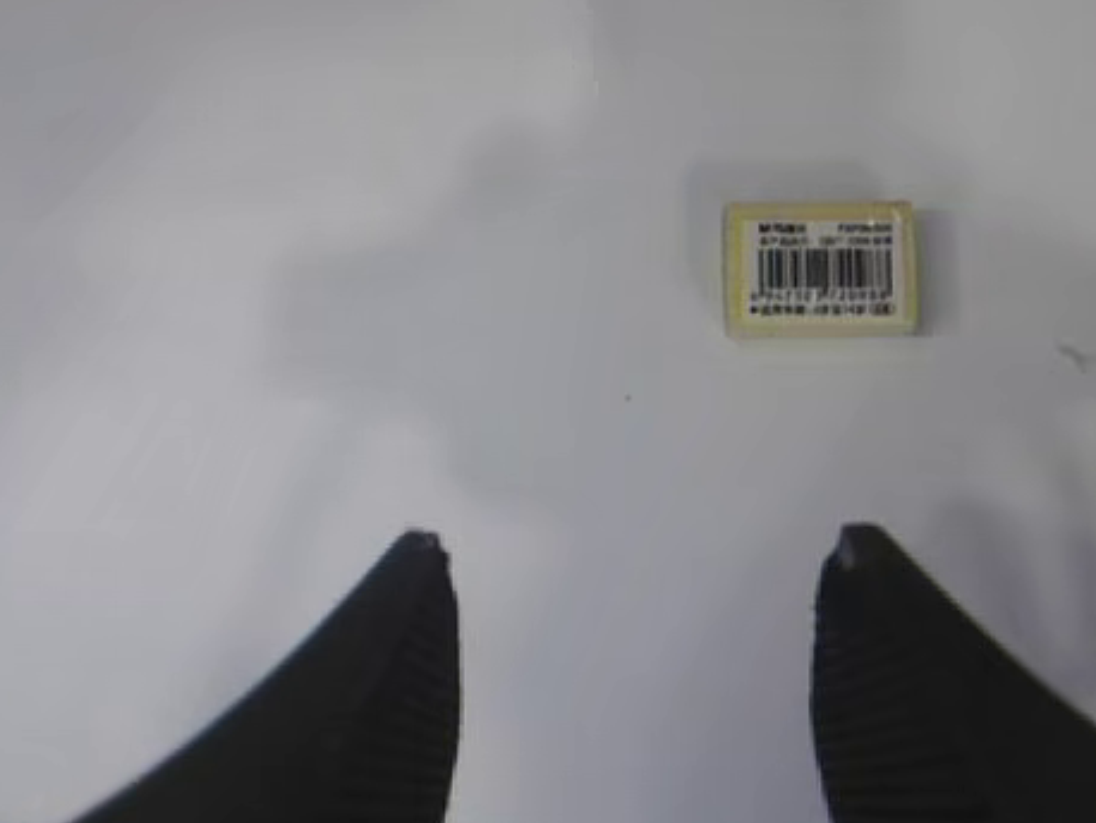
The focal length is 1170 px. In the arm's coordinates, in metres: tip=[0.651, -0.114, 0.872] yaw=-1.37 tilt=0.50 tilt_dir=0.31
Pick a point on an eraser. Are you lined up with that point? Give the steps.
Eraser: pixel (812, 266)
Where the gripper would land: (647, 494)
Gap right in the image ~ 0.028 m
Gap up in the image ~ 0.039 m
Image right, in the arm's axes = (cos(yaw), sin(yaw)) = (cos(-1.37), sin(-1.37)) = (0.199, -0.980)
Image up, in the arm's axes = (-sin(yaw), cos(yaw)) = (0.980, 0.199)
Move = gap right * image right + gap up * image up = 0.028 * (0.199, -0.980) + 0.039 * (0.980, 0.199) = (0.044, -0.020) m
Target = tip + move = (0.651, -0.114) + (0.044, -0.020) = (0.695, -0.134) m
Length of the move = sqrt(0.044**2 + (-0.020)**2) = 0.048 m
Lined up (within 0.02 m)? 0.048 >= 0.02, so no
